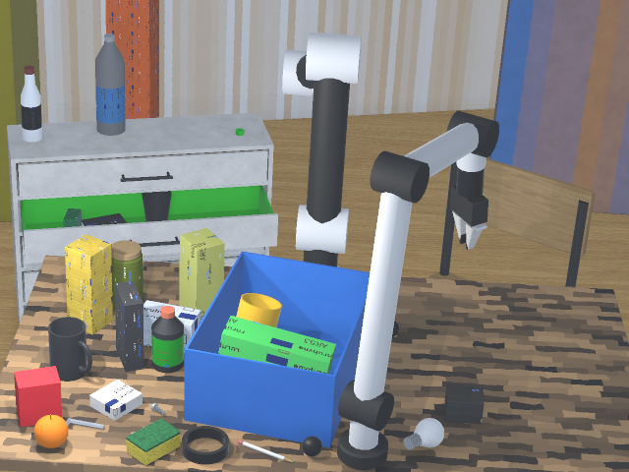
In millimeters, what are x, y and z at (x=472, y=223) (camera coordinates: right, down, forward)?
(317, -25, 2961)

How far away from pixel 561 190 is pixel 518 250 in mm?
1411

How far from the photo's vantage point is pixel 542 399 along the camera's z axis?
306.1cm

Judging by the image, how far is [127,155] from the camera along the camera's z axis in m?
4.432

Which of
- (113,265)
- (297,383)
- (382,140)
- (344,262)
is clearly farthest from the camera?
(382,140)

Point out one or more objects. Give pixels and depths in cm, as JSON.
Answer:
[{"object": "sponge", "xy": [153, 442], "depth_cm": 281.0}]

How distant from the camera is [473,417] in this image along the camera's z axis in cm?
296.9

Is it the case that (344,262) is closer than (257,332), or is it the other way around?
(257,332)

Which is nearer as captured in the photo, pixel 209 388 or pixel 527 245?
pixel 209 388

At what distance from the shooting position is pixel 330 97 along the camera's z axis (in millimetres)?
3151

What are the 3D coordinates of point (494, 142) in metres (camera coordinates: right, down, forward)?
(0.356, -0.185, 2.903)

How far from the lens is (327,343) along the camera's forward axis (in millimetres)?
2920

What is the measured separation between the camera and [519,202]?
13.167ft

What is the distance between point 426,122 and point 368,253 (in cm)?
116.6

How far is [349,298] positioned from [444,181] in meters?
2.651

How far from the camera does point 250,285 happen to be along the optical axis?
3226 millimetres

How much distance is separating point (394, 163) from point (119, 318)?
777mm

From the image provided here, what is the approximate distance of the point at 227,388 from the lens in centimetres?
287.4
